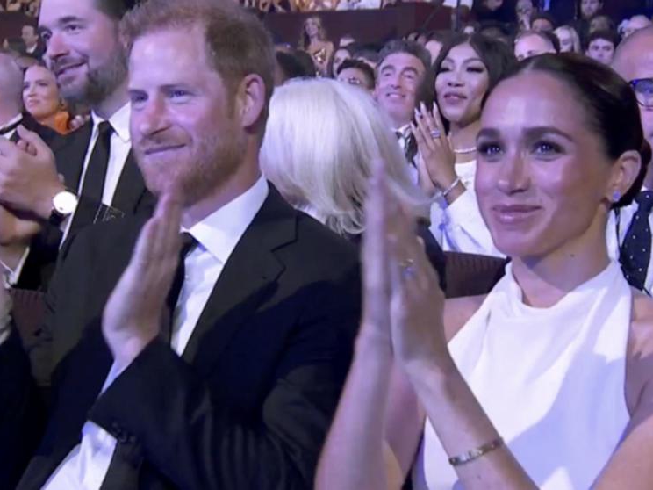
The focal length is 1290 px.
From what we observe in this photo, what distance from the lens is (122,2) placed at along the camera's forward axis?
11.4 ft

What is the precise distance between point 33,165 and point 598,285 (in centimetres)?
143

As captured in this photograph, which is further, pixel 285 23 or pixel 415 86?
pixel 285 23

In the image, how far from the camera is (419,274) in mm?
1611

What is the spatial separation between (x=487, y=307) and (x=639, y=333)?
9.8 inches

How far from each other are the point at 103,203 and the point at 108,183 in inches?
5.0

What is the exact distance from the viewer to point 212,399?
1895 mm

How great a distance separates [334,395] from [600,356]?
0.40 meters

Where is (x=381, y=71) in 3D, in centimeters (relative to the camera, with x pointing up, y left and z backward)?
(78, -25, -581)

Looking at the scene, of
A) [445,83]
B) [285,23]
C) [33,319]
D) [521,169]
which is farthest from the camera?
[285,23]

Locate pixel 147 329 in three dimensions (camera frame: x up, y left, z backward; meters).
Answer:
(-0.12, 0.25, -1.83)

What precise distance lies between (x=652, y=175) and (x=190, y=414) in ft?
5.29

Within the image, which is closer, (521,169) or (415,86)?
(521,169)

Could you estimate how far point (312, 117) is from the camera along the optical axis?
2609 mm

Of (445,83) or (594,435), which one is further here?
(445,83)

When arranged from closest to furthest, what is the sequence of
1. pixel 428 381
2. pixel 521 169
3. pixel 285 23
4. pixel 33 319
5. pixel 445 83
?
1. pixel 428 381
2. pixel 521 169
3. pixel 33 319
4. pixel 445 83
5. pixel 285 23

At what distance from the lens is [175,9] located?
2.12m

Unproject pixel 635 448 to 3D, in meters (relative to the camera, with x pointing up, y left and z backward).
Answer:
(-0.28, -0.43, -1.79)

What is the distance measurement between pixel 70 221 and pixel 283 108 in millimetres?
596

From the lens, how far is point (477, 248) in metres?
3.69

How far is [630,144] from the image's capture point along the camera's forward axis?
79.9 inches

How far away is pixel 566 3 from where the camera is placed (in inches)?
440

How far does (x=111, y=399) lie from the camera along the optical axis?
185 centimetres
